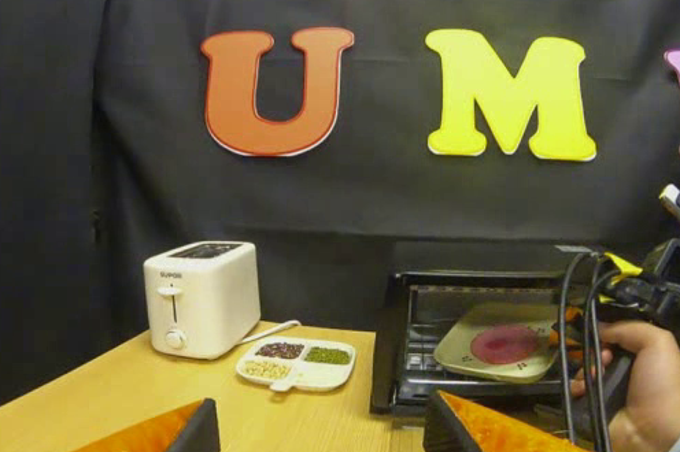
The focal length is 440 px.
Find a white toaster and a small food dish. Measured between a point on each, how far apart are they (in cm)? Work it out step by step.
White toaster: pixel (199, 280), depth ≈ 55.3 cm
Small food dish: pixel (309, 365), depth ≈ 55.5 cm
Offset across the image ≈ 19.4 cm
Depth offset = 55.5 - 55.3 = 0.2 cm
Straight-line distance = sqrt(offset across the image^2 + depth offset^2) = sqrt(19.4^2 + 0.2^2) = 19.4 cm
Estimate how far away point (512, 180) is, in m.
0.745
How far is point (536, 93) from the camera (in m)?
0.735
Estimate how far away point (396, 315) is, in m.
0.415
